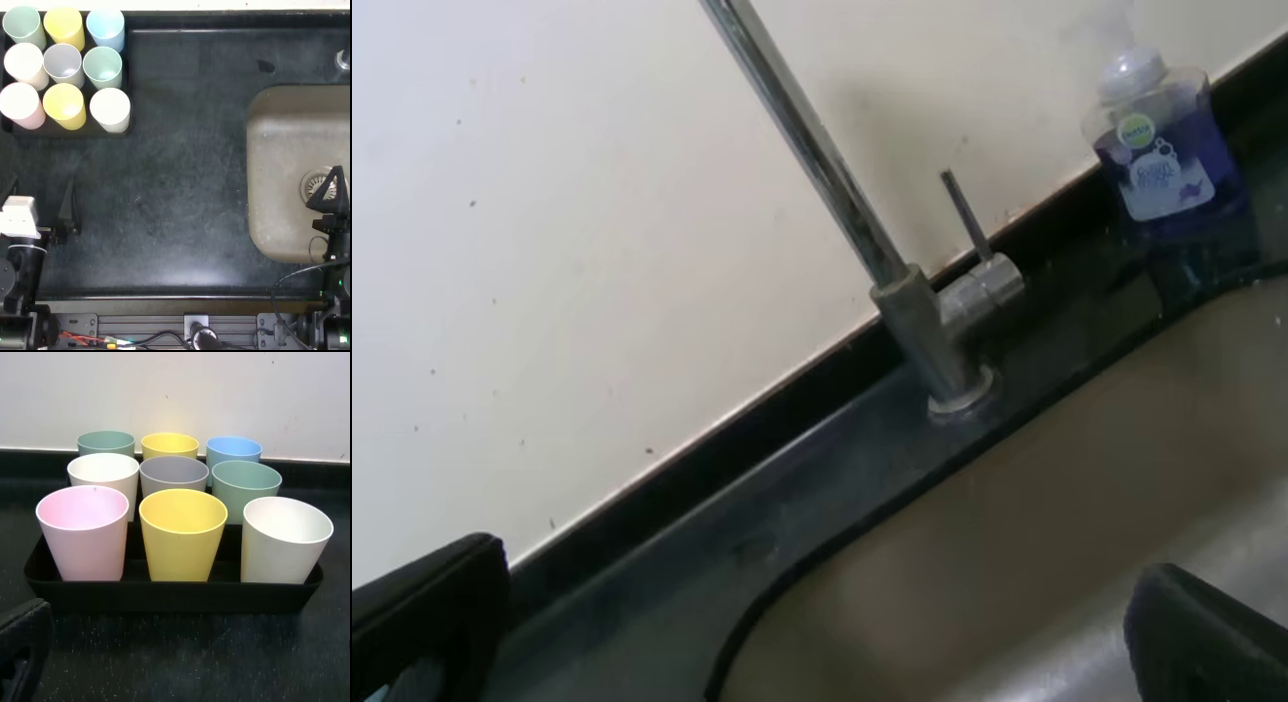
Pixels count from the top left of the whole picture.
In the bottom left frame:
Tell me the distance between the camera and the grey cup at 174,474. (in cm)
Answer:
37
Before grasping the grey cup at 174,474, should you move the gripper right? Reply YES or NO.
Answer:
NO
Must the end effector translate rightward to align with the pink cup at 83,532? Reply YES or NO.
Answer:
NO
